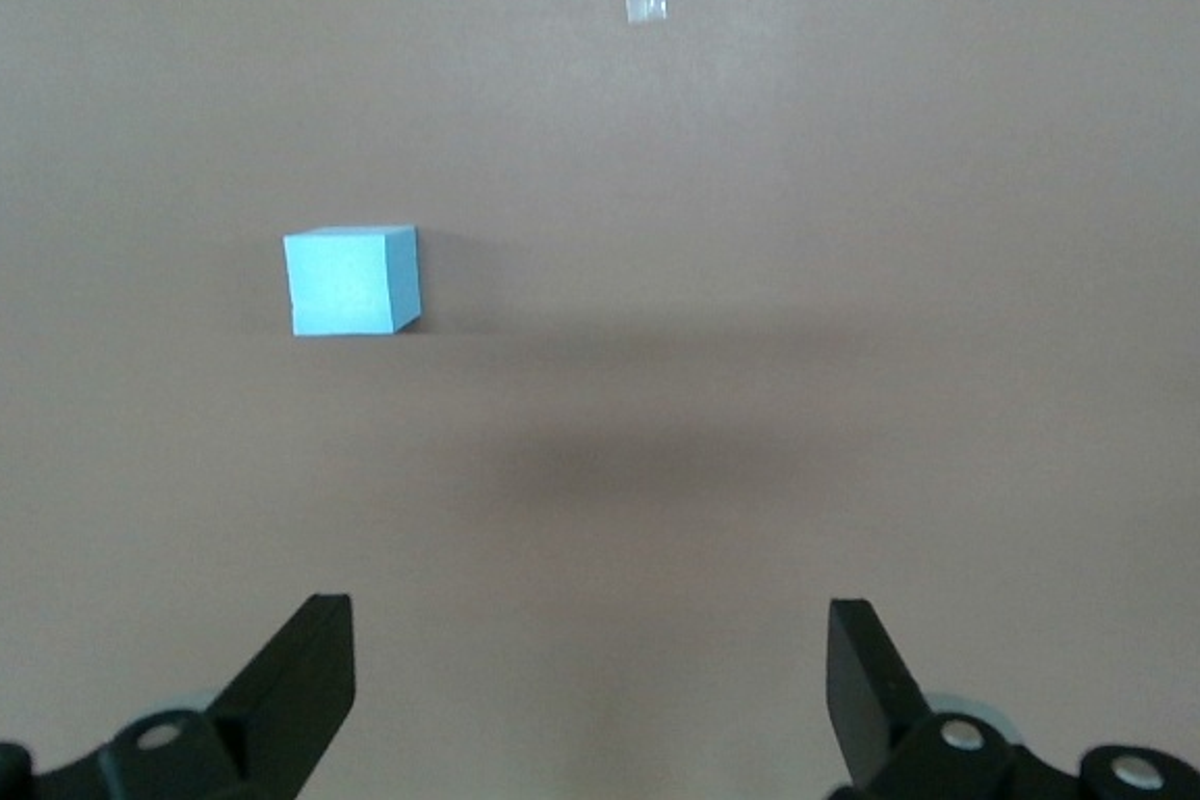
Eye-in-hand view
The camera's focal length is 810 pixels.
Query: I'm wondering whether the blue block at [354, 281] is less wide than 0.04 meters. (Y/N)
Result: N
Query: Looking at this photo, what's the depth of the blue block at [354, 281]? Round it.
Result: 48 centimeters
